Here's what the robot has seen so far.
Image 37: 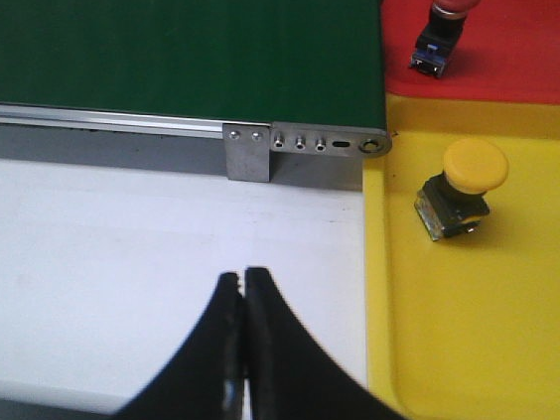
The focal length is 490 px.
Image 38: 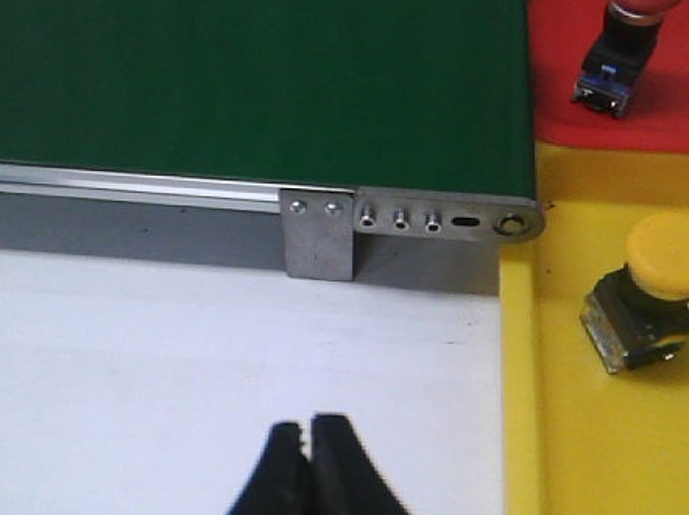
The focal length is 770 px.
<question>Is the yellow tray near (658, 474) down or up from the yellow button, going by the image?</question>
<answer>Down</answer>
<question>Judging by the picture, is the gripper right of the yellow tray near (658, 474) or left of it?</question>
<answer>Left</answer>
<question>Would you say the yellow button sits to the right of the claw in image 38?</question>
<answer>Yep</answer>
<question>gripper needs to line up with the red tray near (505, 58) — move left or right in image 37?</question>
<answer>Right</answer>
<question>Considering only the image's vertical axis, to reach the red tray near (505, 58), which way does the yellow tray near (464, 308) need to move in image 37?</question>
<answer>Up</answer>
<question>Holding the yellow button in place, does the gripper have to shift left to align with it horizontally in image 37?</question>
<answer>Nope</answer>
